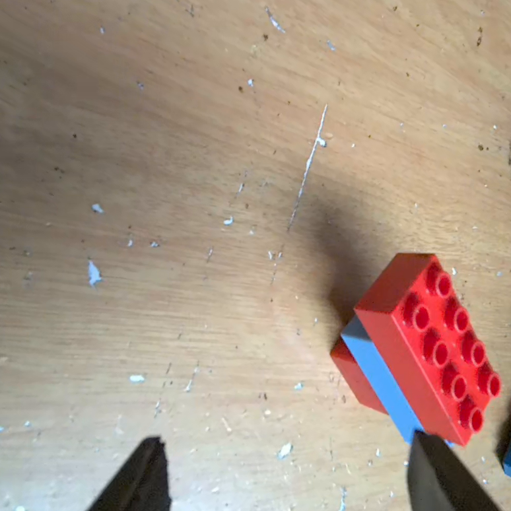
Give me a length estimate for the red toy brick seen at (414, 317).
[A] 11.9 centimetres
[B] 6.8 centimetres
B
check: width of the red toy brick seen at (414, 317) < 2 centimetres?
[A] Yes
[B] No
B
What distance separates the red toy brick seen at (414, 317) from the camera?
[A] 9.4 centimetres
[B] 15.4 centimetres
B
